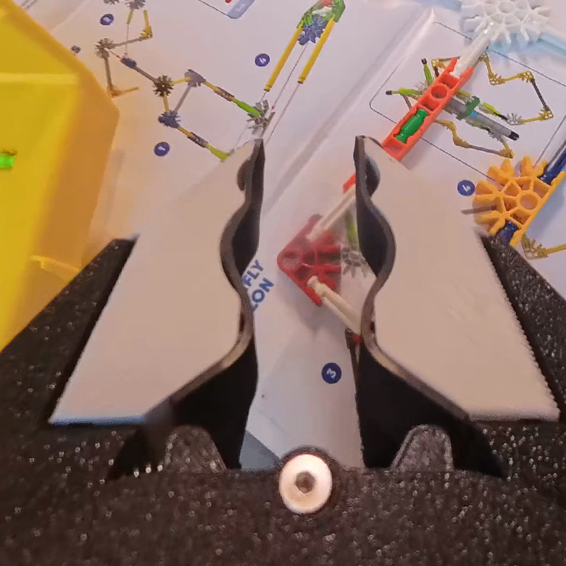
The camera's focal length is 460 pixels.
Depth to the surface at (x=44, y=226), please. [centimetres]
approximately 13.8 cm
Please determine whether the surface at (x=239, y=368) is closer to the camera than the surface at (x=353, y=455). (Y/N)
Y
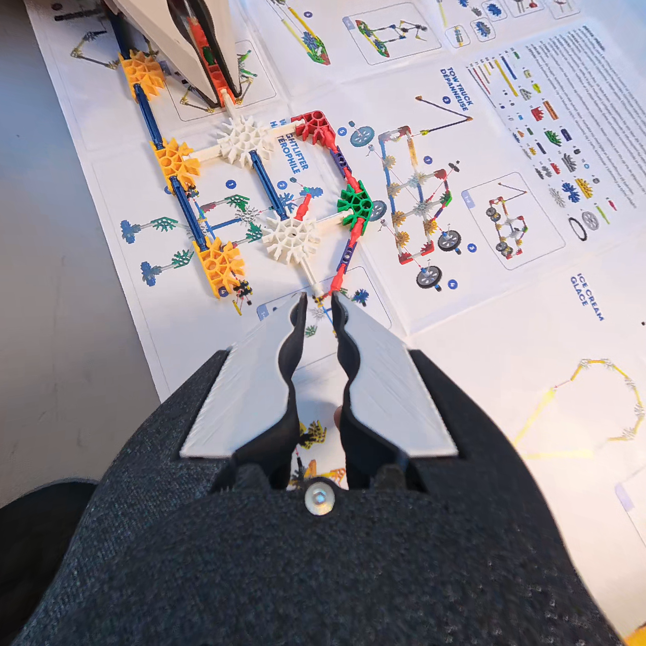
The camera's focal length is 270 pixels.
Depth to the surface at (x=530, y=180), please. [centimetres]
approximately 20.2 cm
